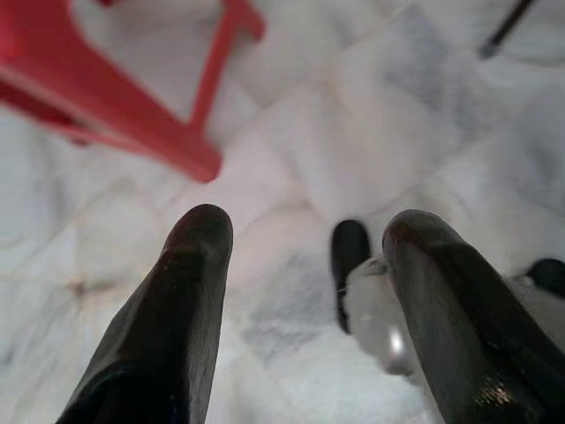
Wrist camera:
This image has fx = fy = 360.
Seen from the camera, of the surface at (237, 291) and the surface at (164, 288) the further one is the surface at (237, 291).
Seen from the camera, of the surface at (324, 87) and the surface at (469, 253) the further one is the surface at (324, 87).
The range from the camera to the surface at (364, 30) is six hundred fifty-nine millimetres.
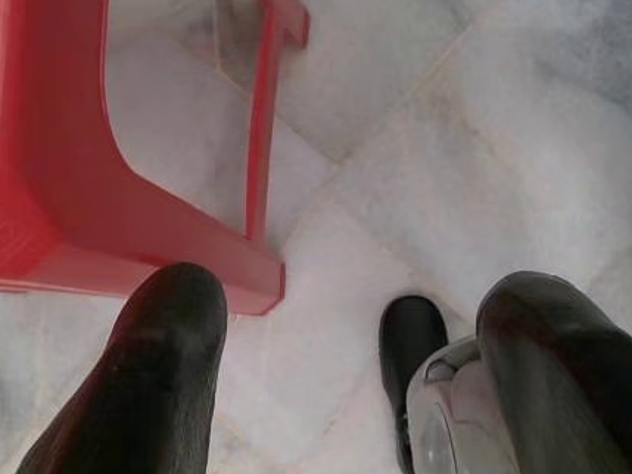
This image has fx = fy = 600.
Seen from the camera, of the surface at (273, 384) and the surface at (180, 280) the further one is the surface at (273, 384).
The range from the camera to the surface at (229, 468) is six hundred thirty-six millimetres.
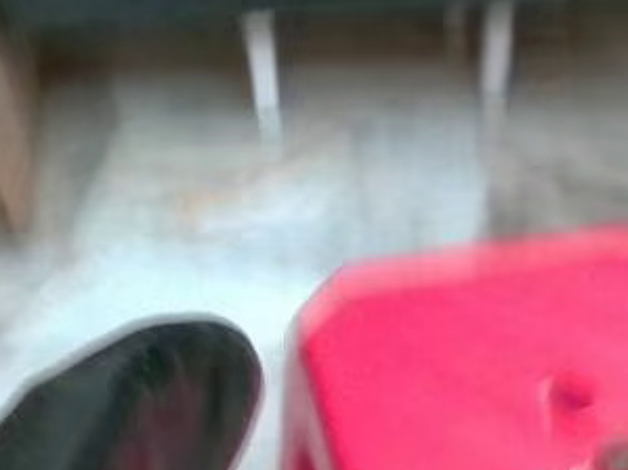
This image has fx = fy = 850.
Seen from the camera, of the surface at (616, 330) and the surface at (173, 271) the further one is the surface at (173, 271).
The range from the camera to the surface at (171, 340) is eighty-five millimetres.
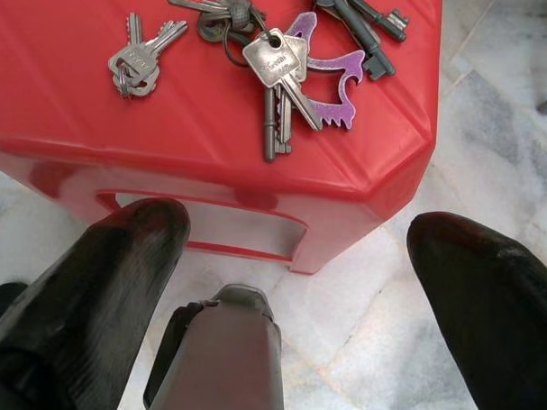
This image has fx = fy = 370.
Seen from the camera, of the surface at (301, 40) and the surface at (453, 25) the further one is the surface at (453, 25).
The range from the camera to the surface at (314, 277) is six hundred five millimetres.
